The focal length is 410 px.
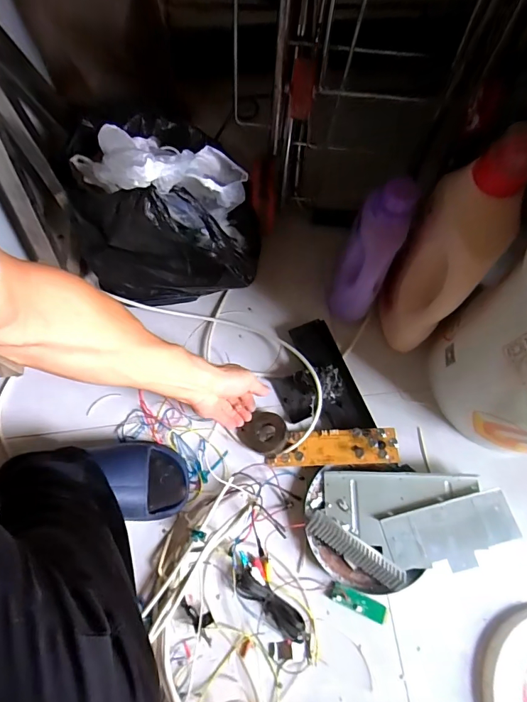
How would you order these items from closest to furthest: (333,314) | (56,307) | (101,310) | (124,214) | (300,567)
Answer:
(56,307) < (101,310) < (124,214) < (300,567) < (333,314)

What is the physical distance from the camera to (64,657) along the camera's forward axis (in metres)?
0.23

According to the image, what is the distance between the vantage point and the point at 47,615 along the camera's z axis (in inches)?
9.68

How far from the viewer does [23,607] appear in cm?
24.3

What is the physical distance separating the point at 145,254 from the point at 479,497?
0.64 meters

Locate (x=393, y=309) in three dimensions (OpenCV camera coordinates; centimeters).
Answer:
(21.8, -7.0, 69.2)

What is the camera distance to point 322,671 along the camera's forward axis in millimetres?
584

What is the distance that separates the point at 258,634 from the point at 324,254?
68.9 cm

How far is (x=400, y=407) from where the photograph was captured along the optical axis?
720 mm

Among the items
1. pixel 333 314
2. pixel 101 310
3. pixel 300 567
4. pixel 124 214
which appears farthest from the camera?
pixel 333 314

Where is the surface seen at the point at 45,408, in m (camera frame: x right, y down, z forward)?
(-0.360, 0.094, 0.674)

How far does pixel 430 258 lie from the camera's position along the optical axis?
1.917ft

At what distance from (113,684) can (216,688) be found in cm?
42.7

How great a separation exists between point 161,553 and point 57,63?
0.94m

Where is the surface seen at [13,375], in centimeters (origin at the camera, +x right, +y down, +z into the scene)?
(-39.0, 3.7, 63.5)

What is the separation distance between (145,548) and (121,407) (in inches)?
8.75

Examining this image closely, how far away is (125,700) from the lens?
0.772ft

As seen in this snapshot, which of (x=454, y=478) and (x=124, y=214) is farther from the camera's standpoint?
(x=454, y=478)

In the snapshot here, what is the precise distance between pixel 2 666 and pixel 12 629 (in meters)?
0.02

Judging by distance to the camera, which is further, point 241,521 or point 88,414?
point 88,414

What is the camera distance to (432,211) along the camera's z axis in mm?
564

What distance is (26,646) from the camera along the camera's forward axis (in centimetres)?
23.0

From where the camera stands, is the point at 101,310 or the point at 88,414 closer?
the point at 101,310
